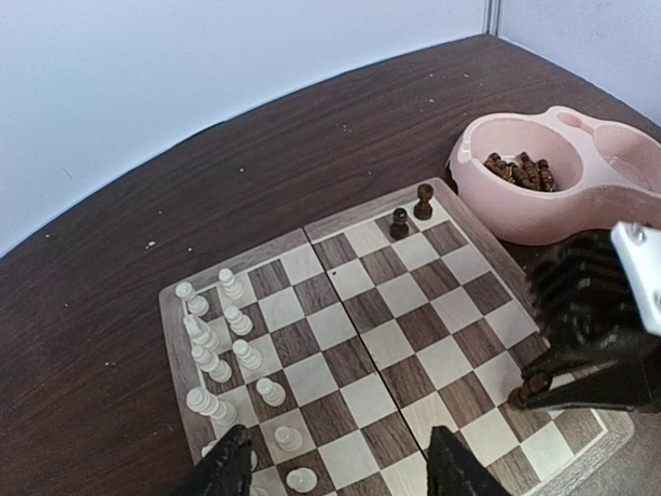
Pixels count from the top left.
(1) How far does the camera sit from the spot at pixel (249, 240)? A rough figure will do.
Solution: 35 cm
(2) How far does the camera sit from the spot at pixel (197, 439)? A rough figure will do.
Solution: 22 cm
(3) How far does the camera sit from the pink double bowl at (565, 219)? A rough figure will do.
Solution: 29 cm
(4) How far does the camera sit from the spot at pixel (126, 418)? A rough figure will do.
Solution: 25 cm
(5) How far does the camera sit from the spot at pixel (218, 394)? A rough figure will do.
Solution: 24 cm
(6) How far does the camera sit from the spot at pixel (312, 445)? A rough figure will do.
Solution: 21 cm
